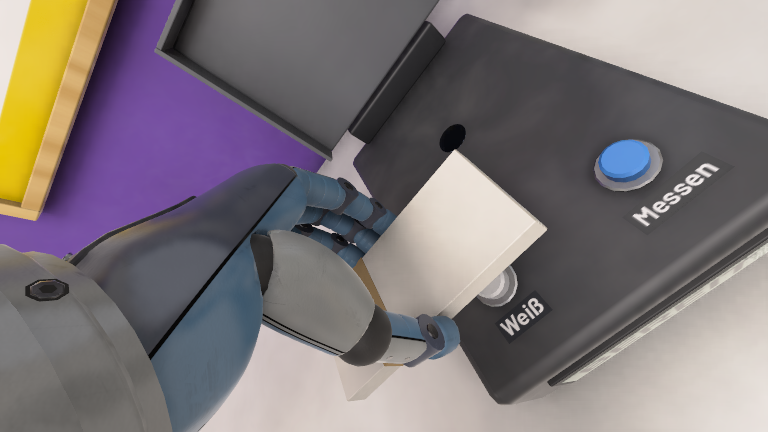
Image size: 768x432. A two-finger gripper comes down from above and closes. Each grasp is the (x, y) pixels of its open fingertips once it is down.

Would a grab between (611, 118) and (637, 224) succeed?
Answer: Yes

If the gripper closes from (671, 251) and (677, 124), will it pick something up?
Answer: No

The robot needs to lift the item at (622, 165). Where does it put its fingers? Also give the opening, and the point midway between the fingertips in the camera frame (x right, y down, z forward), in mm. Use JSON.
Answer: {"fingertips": [[556, 207], [717, 114]], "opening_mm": 74, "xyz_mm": [120, -24, 156]}

